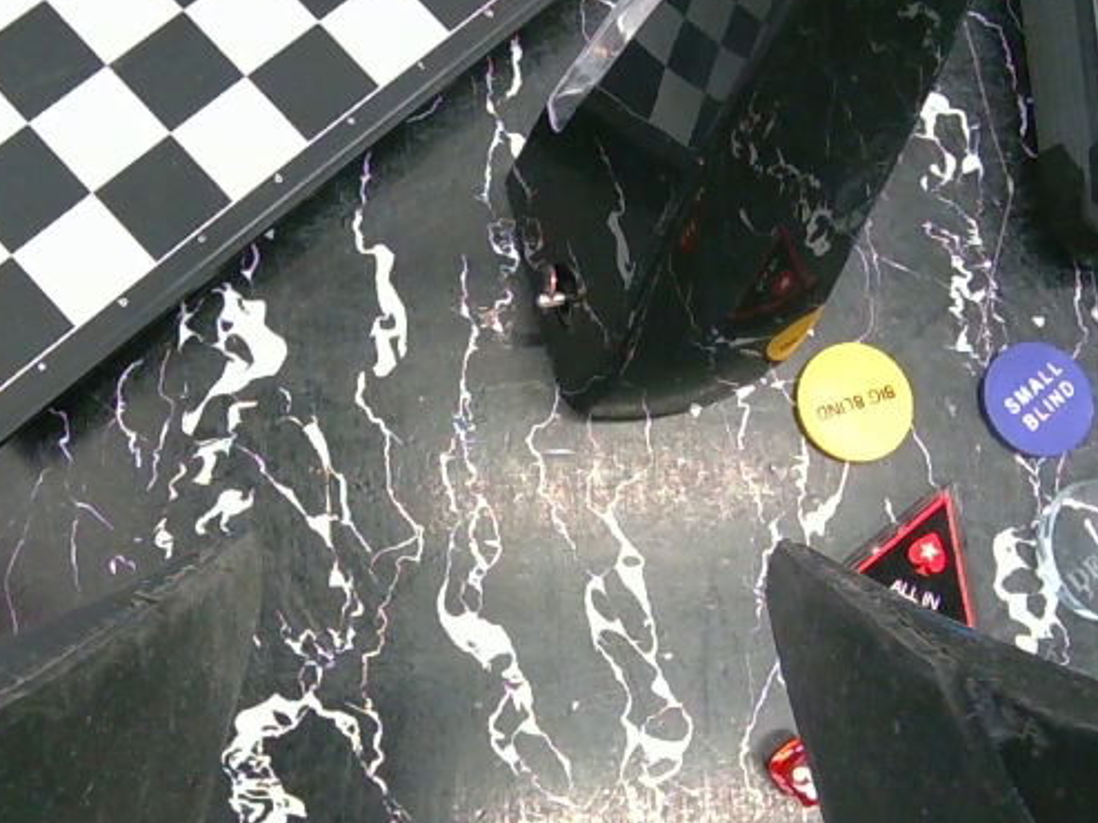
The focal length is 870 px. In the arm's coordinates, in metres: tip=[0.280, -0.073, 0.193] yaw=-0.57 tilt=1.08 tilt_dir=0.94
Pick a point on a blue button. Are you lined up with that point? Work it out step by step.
Blue button: at (1036, 388)
Going straight down, the gripper lands at: (462, 601)
Gap right in the image ≈ 0.233 m
Gap up in the image ≈ 0.087 m
Image right, in the arm's axes = (cos(yaw), sin(yaw)) = (cos(-0.57), sin(-0.57)) = (0.842, -0.540)
Image up, in the arm's axes = (-sin(yaw), cos(yaw)) = (0.540, 0.842)
Move = gap right * image right + gap up * image up = 0.233 * (0.842, -0.540) + 0.087 * (0.540, 0.842) = (0.243, -0.053) m
Target = tip + move = (0.280, -0.073) + (0.243, -0.053) = (0.523, -0.126) m
Distance to move = sqrt(0.243^2 + (-0.053)^2) = 0.249 m
Lined up (within 0.02 m)? 0.249 >= 0.02, so no
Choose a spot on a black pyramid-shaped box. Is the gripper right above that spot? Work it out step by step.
Black pyramid-shaped box: at (701, 172)
Going straight down, the gripper lands at: (462, 601)
Gap right in the image ≈ 0.047 m
Gap up in the image ≈ 0.093 m
Image right, in the arm's axes = (cos(yaw), sin(yaw)) = (cos(-0.57), sin(-0.57)) = (0.842, -0.540)
Image up, in the arm's axes = (-sin(yaw), cos(yaw)) = (0.540, 0.842)
Move = gap right * image right + gap up * image up = 0.047 * (0.842, -0.540) + 0.093 * (0.540, 0.842) = (0.090, 0.053) m
Target = tip + move = (0.280, -0.073) + (0.090, 0.053) = (0.370, -0.020) m
Distance to move = sqrt(0.090^2 + 0.053^2) = 0.104 m
Lined up (within 0.02 m)? 0.104 >= 0.02, so no
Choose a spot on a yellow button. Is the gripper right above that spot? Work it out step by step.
Yellow button: at (854, 392)
Going straight down, the gripper lands at: (462, 601)
Gap right in the image ≈ 0.154 m
Gap up in the image ≈ 0.082 m
Image right, in the arm's axes = (cos(yaw), sin(yaw)) = (cos(-0.57), sin(-0.57)) = (0.842, -0.540)
Image up, in the arm's axes = (-sin(yaw), cos(yaw)) = (0.540, 0.842)
Move = gap right * image right + gap up * image up = 0.154 * (0.842, -0.540) + 0.082 * (0.540, 0.842) = (0.174, -0.014) m
Target = tip + move = (0.280, -0.073) + (0.174, -0.014) = (0.454, -0.087) m
Distance to move = sqrt(0.174^2 + (-0.014)^2) = 0.175 m
Lined up (within 0.02 m)? 0.175 >= 0.02, so no
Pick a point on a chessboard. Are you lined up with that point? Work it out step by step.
Chessboard: at (83, 105)
Going straight down, the gripper lands at: (462, 601)
Gap right in the image ≈ -0.144 m
Gap up in the image ≈ 0.176 m
Image right, in the arm's axes = (cos(yaw), sin(yaw)) = (cos(-0.57), sin(-0.57)) = (0.842, -0.540)
Image up, in the arm's axes = (-sin(yaw), cos(yaw)) = (0.540, 0.842)
Move = gap right * image right + gap up * image up = -0.144 * (0.842, -0.540) + 0.176 * (0.540, 0.842) = (-0.026, 0.226) m
Target = tip + move = (0.280, -0.073) + (-0.026, 0.226) = (0.254, 0.153) m
Distance to move = sqrt((-0.026)^2 + 0.226^2) = 0.227 m
Lined up (within 0.02 m)? 0.227 >= 0.02, so no
